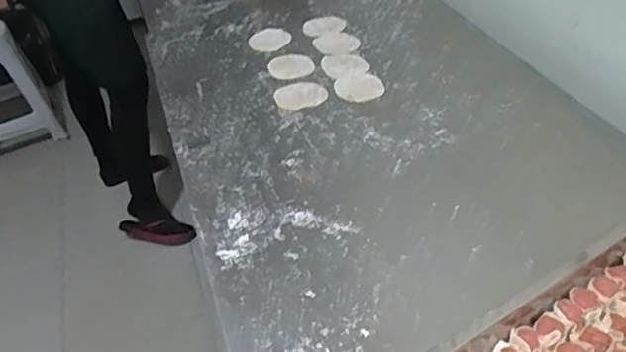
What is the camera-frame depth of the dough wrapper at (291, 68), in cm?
99.9
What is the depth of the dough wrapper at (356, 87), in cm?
93.4
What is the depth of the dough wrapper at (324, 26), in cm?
110.0
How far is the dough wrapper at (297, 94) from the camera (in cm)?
93.6
